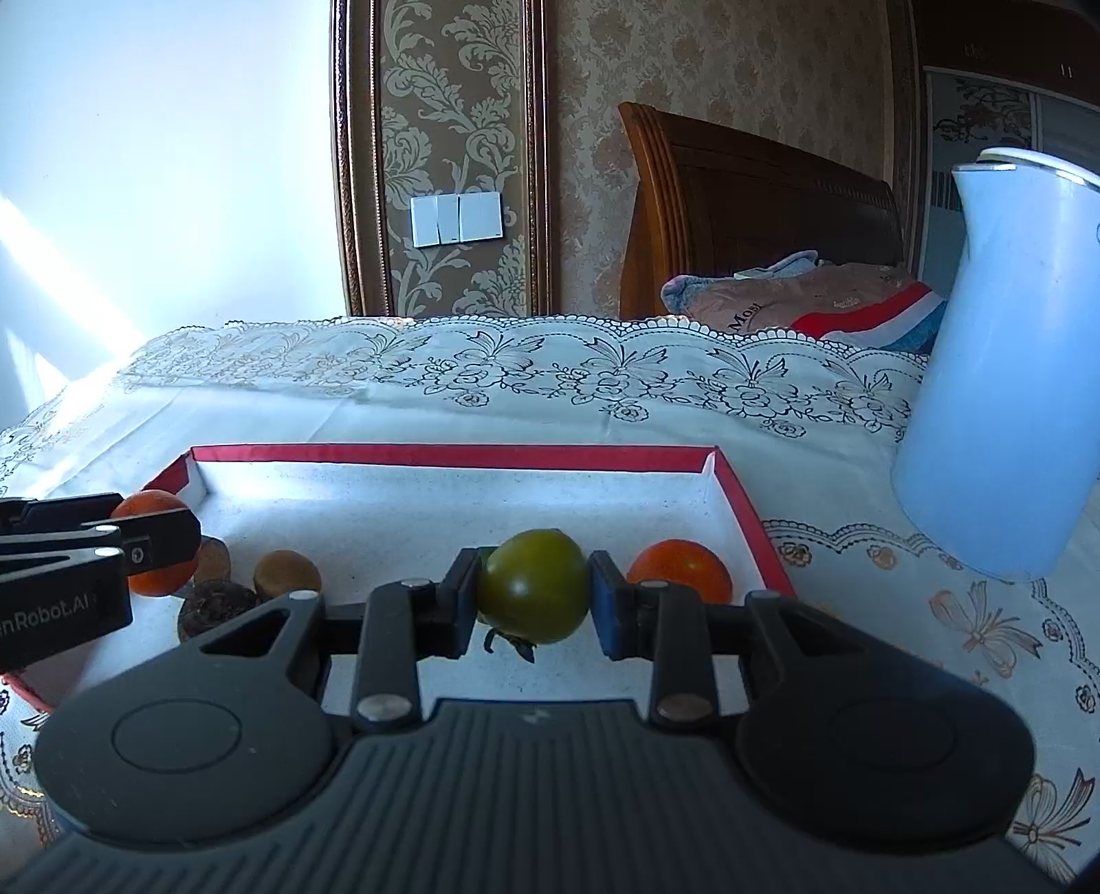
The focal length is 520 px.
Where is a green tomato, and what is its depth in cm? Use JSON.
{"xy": [533, 588], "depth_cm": 12.1}
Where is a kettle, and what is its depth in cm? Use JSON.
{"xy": [968, 445], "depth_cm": 20.8}
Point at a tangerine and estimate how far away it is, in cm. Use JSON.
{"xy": [685, 563], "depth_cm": 18.9}
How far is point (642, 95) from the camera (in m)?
1.01
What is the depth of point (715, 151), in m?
1.10
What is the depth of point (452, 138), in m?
0.79
